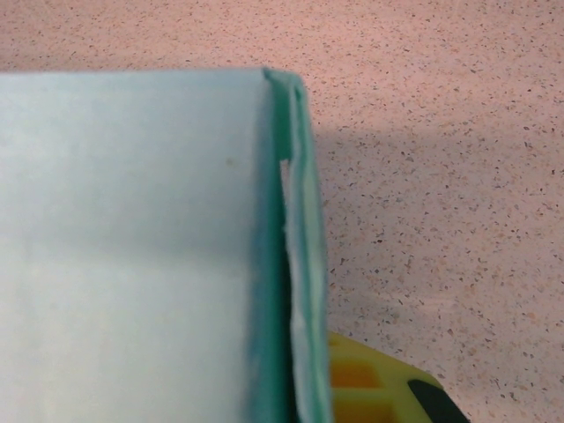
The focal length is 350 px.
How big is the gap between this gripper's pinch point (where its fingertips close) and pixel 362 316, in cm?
12.0

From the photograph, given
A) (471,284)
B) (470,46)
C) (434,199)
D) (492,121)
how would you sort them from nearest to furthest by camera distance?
(471,284) → (434,199) → (492,121) → (470,46)

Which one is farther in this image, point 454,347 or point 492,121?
point 492,121

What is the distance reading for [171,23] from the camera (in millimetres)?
350

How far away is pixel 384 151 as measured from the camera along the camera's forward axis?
0.253m

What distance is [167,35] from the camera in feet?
1.120

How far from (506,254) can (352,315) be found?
102 millimetres

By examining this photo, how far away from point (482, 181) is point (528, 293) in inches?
3.03

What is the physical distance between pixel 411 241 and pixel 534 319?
0.078 meters

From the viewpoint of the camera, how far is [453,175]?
0.238 metres

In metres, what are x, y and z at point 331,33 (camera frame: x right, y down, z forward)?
(0.045, -0.170, 0.320)

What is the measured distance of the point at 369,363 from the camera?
72mm

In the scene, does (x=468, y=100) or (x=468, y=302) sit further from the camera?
(x=468, y=100)

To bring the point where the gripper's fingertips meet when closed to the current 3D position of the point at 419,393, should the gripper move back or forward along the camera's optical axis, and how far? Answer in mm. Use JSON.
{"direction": "back", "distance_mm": 34}

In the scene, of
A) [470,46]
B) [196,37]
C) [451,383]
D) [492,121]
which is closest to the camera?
[451,383]

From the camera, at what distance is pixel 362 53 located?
0.304m

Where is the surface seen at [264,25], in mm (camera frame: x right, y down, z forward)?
(-18, -184, 334)

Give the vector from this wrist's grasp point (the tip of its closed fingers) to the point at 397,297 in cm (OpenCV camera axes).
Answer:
(6.7, 1.4, 11.1)

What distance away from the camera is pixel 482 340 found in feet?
0.620

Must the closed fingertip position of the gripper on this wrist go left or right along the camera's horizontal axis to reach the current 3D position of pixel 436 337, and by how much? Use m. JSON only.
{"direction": "right", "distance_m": 0.084}

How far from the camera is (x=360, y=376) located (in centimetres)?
7.1

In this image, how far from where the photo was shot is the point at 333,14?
0.332m

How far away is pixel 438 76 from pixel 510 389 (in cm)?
23.1

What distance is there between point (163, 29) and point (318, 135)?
0.694 feet

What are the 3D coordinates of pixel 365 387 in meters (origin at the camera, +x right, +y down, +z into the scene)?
(0.016, 0.034, 0.069)

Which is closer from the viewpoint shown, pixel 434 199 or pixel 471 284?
pixel 471 284
